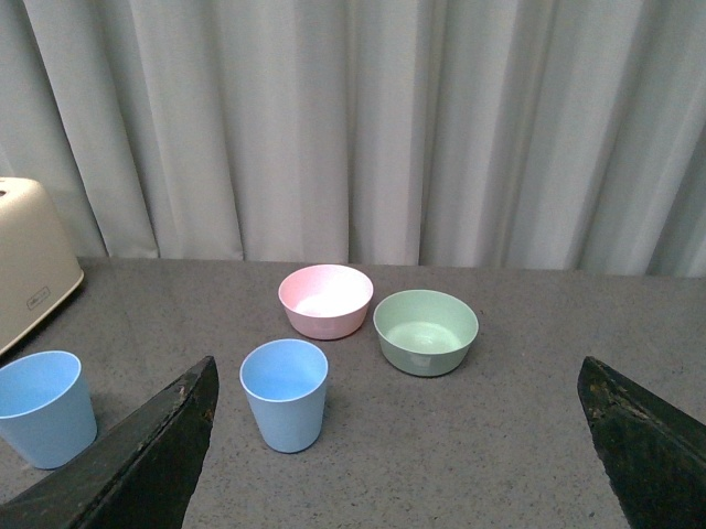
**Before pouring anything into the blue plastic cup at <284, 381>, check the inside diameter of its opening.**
6.9 centimetres

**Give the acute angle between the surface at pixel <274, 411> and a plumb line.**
8 deg

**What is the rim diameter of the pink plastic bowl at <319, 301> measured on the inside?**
11.4 centimetres

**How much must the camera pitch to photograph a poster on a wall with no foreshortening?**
29 deg

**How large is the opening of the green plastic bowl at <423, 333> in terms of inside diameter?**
11.3 centimetres

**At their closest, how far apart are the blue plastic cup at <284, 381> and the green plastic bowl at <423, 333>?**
9.1 centimetres

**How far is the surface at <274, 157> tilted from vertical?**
2 deg

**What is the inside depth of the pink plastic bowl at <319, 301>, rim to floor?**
4.6 centimetres

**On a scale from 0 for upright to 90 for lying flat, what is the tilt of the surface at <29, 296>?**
2 deg

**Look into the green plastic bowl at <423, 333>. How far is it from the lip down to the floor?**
4.5 centimetres

